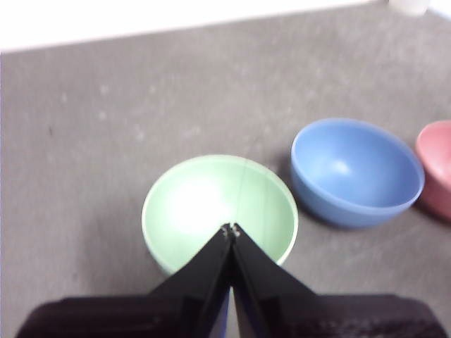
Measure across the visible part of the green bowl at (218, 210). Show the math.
Actual span ≈ 15.0 cm
Edge pixels: (141, 218), (295, 205)
Span in the image = sqrt((295 - 141)^2 + (218 - 205)^2) = 155 px
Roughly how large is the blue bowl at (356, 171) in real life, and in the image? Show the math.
Actual span ≈ 15.0 cm
Edge pixels: (290, 173), (424, 173)
Span in the image = 424 - 290 = 134 px
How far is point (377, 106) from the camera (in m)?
0.59
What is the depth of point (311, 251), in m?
0.37
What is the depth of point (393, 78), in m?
0.66
